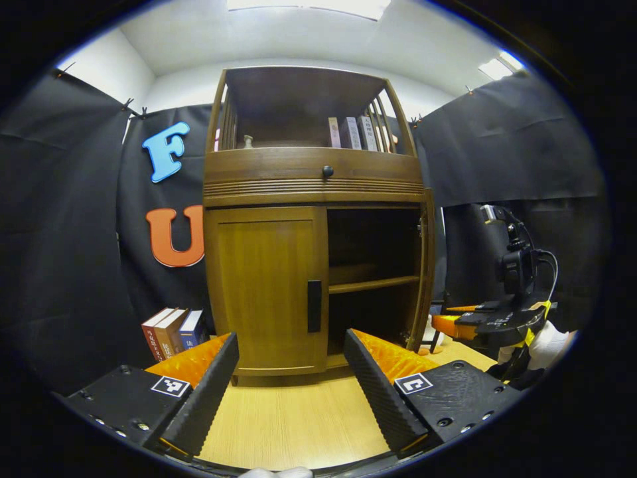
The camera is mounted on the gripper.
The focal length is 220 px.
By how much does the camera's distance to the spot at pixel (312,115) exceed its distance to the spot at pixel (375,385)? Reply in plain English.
The spot at pixel (312,115) is farther by 68.8 centimeters.
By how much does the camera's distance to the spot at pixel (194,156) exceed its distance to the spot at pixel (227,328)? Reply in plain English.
The spot at pixel (194,156) is farther by 34.8 centimeters.
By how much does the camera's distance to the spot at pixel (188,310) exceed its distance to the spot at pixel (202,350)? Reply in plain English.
The spot at pixel (188,310) is farther by 42.2 centimeters.
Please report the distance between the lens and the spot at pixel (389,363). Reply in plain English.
9.5 centimeters from the camera.
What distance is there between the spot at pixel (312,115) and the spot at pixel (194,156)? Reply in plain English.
About 56.1 centimeters.
